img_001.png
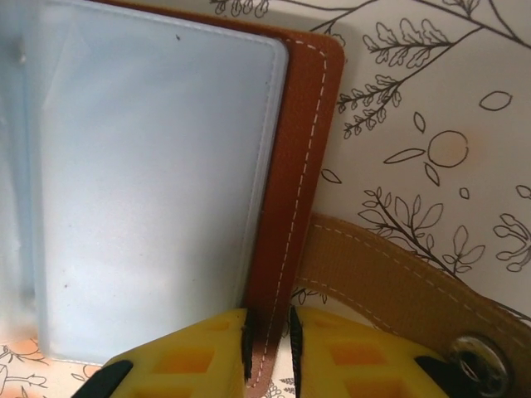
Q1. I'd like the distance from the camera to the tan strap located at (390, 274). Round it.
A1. Roughly 8 cm

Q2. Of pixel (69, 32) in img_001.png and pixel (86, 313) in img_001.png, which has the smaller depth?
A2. Pixel (69, 32) in img_001.png

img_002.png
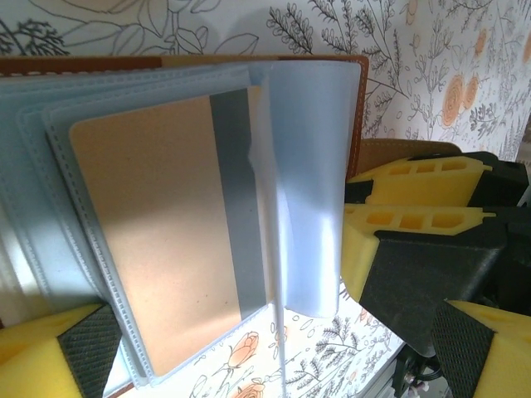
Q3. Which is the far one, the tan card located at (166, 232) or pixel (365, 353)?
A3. Pixel (365, 353)

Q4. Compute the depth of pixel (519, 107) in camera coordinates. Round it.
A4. Roughly 42 cm

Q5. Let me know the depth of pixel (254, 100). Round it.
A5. Roughly 10 cm

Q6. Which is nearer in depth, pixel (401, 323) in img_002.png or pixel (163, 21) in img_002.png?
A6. Pixel (163, 21) in img_002.png

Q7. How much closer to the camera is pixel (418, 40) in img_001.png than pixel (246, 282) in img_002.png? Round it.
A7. 5 cm

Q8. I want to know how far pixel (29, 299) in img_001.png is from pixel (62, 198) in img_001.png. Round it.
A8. Roughly 4 cm

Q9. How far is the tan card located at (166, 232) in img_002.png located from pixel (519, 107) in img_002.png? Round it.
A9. Roughly 51 cm

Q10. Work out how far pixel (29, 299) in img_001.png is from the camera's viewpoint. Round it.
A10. Roughly 10 cm

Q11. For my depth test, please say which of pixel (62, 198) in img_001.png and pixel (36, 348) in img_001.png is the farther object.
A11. Pixel (36, 348) in img_001.png

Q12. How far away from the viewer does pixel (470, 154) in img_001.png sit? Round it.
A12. Roughly 8 cm

